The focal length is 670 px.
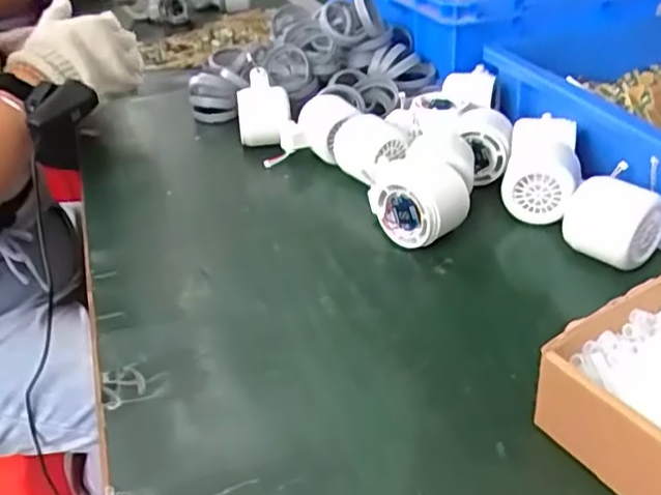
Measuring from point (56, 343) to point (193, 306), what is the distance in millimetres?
266

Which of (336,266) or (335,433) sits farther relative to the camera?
(336,266)

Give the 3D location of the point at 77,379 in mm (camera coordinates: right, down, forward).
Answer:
(-245, 128, 644)

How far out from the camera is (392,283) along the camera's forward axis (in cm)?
50.5

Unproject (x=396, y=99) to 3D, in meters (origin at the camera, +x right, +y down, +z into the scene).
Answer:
(0.074, -0.165, 0.744)

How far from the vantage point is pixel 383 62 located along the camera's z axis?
781 mm

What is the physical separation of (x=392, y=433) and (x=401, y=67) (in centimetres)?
49.9

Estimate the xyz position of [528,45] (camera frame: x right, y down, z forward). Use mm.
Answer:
(221, -226, 743)

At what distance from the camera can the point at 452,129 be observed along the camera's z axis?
0.60 meters

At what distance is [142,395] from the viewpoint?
40.2cm

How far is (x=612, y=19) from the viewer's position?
0.77m

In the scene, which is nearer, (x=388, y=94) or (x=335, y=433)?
(x=335, y=433)

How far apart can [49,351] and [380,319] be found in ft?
1.25

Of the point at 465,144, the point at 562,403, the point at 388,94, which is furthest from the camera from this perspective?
the point at 388,94

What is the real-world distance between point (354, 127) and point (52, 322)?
378 mm

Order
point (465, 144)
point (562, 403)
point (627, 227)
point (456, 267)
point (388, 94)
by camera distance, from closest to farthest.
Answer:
point (562, 403) → point (627, 227) → point (456, 267) → point (465, 144) → point (388, 94)

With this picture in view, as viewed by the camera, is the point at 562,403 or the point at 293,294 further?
the point at 293,294

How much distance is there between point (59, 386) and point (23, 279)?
0.13 m

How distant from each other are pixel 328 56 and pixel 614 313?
510 mm

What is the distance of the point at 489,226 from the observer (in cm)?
57.9

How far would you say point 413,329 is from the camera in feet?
1.48

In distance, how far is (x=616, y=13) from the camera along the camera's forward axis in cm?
77.4

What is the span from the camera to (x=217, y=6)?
1199 mm
